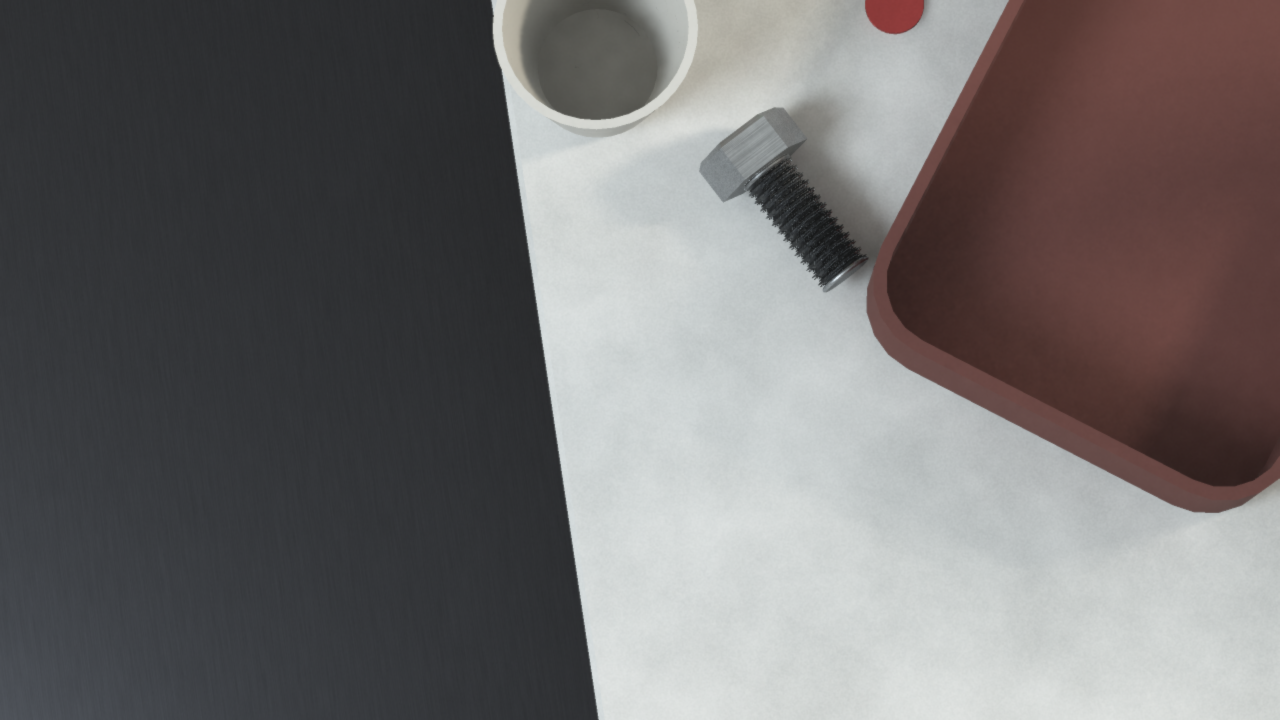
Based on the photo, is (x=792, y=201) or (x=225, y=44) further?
(x=225, y=44)

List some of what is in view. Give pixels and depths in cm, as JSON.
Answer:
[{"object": "cup", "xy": [595, 58], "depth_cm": 166.6}]

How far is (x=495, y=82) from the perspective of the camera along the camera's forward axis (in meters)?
2.50

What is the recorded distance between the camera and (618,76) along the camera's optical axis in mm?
1665

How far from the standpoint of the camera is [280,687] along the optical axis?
246.8cm

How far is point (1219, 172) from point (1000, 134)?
0.08 m

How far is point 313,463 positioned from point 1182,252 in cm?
90.0

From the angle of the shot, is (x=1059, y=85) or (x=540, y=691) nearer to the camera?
(x=1059, y=85)

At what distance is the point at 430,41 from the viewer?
98.70 inches

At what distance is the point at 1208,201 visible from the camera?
1.66m

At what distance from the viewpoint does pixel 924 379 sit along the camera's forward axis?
1.66 meters

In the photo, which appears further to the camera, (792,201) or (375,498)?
(375,498)

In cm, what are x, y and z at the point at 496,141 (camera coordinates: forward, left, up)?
(250.1, 7.4, 11.2)

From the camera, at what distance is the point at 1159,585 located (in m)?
1.65

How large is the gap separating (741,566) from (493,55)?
2.929ft

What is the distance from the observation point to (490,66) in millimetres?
2505

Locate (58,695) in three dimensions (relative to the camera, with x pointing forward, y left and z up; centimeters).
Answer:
(246.8, 29.4, -17.0)

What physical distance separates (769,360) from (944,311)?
0.202 feet
